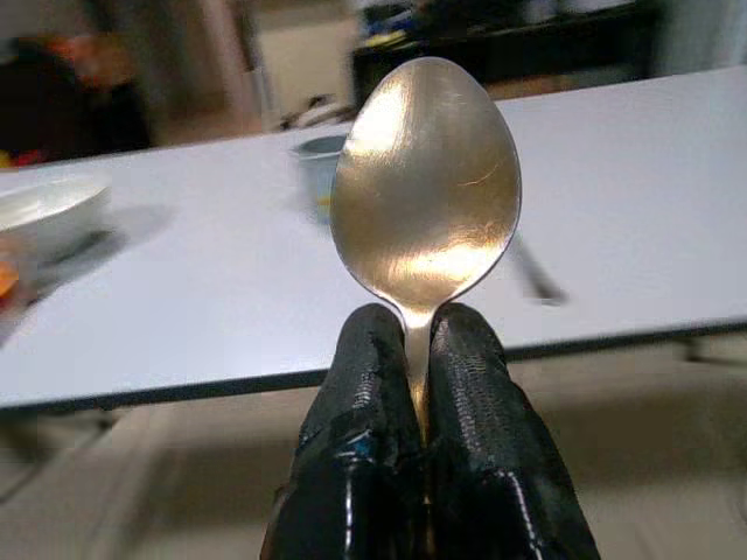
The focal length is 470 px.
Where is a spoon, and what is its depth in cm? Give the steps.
Pixel: (426, 193)
Edges: (331, 209), (487, 274)
Span in the image = √((487 − 331)² + (274 − 209)²) = 169 px
True span ≈ 4.2 cm
Depth = focal length × true span ÷ span in the image = 470 × 4.2 ÷ 169 = 11.7 cm
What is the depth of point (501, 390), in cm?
7.0
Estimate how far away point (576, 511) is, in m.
0.060
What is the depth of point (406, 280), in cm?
11.3
